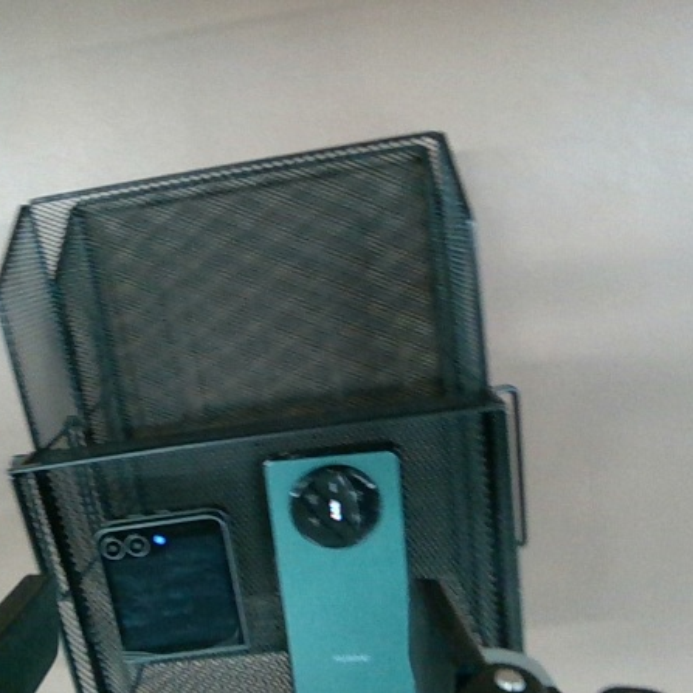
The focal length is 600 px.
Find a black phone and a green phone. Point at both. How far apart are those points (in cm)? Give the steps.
Black phone: pixel (169, 582), depth ≈ 32.5 cm
Green phone: pixel (340, 579), depth ≈ 32.1 cm
Gap in the image plane ≈ 9.2 cm
Depth gap = 32.5 - 32.1 = 0.4 cm
Distance = sqrt(gap in the image plane^2 + depth gap^2) = sqrt(9.2^2 + 0.4^2) = 9.2 cm
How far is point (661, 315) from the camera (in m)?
0.413
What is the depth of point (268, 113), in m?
0.396
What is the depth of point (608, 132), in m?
0.387
